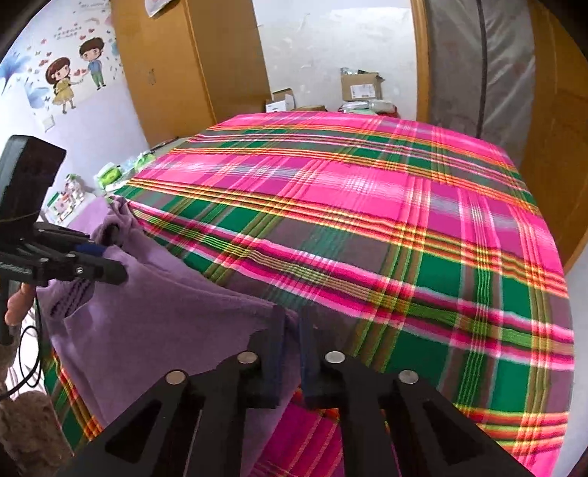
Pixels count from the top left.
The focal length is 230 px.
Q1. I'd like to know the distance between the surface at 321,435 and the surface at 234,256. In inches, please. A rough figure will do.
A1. 7

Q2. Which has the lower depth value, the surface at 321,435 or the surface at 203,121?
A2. surface at 321,435

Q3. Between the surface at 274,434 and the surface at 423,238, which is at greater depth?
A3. surface at 423,238

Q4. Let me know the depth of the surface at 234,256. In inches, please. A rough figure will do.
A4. 9

